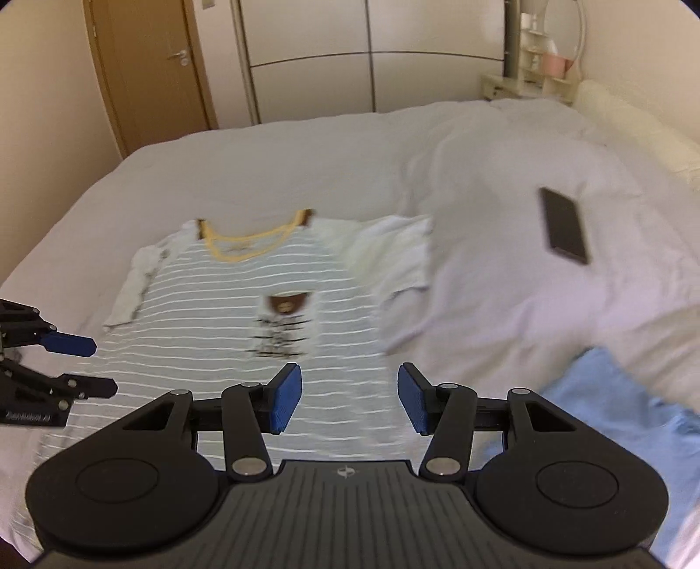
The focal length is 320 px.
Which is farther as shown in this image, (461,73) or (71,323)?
(461,73)

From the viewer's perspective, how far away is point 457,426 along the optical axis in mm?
72

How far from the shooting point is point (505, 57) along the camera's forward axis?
1384mm

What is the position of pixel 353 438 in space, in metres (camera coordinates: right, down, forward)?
(0.009, 0.141, 0.314)

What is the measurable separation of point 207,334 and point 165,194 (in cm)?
51.2

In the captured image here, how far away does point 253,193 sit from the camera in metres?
0.690

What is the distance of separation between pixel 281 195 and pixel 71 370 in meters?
0.534

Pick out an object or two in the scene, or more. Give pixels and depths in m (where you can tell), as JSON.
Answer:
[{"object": "folded blue garment", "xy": [620, 420]}, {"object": "bed", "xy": [306, 162], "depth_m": 0.756}, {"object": "striped T-shirt", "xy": [246, 332], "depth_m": 0.428}, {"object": "dark phone", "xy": [563, 225], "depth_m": 0.429}]

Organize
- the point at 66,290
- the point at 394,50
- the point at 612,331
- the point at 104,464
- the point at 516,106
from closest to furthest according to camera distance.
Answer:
the point at 104,464, the point at 612,331, the point at 66,290, the point at 516,106, the point at 394,50

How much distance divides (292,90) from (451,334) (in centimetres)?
184.7

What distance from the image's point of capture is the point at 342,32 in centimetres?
136.5

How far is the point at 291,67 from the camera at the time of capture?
5.007 ft

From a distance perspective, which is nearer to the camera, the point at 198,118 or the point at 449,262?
the point at 449,262

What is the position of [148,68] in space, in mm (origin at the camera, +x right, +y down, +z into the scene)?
(-1217, -1440, 1378)

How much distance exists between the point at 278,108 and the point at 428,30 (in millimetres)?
1022

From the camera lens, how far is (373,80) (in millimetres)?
1574

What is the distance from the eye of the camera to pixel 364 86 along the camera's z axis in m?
1.603

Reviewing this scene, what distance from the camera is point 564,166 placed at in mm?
521
